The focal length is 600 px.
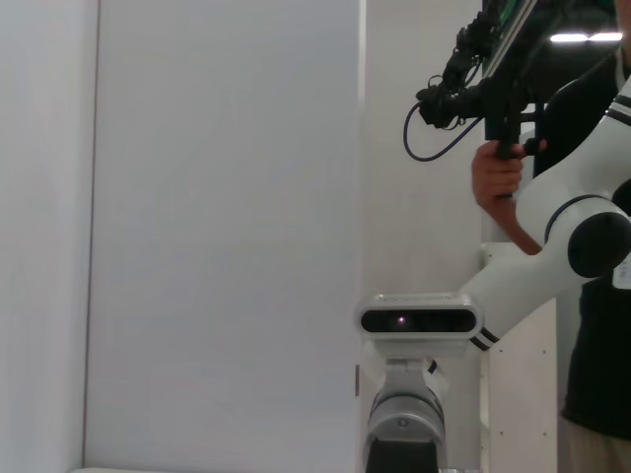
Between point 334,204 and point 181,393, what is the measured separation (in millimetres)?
335

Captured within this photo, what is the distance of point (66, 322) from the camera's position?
2.617 feet

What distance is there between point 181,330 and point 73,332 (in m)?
0.142

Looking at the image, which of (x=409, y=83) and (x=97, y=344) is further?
(x=409, y=83)

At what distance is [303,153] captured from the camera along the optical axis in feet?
2.718

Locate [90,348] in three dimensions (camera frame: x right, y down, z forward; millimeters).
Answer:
(-304, 152, 841)

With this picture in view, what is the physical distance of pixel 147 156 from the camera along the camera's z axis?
84.5 cm

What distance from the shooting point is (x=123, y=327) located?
0.840 m

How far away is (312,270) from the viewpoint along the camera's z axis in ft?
2.703

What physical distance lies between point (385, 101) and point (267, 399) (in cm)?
92.4

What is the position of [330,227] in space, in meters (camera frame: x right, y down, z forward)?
(0.030, -0.017, 0.823)

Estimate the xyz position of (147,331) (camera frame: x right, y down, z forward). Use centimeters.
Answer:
(-22.4, 12.9, 83.8)

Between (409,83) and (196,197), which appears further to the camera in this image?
(409,83)

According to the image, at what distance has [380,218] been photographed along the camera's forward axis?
1466 mm

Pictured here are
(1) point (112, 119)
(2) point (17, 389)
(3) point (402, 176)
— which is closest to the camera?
(2) point (17, 389)

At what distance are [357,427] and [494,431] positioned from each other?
785 mm

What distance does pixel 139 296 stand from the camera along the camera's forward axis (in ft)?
2.757

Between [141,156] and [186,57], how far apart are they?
151 mm

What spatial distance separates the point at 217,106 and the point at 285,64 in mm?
111

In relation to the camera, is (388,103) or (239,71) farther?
(388,103)

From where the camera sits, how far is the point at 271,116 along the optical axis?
833mm

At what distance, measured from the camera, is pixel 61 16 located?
0.784 metres

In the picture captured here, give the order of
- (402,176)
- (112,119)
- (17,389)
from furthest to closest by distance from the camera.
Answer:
(402,176) > (112,119) > (17,389)
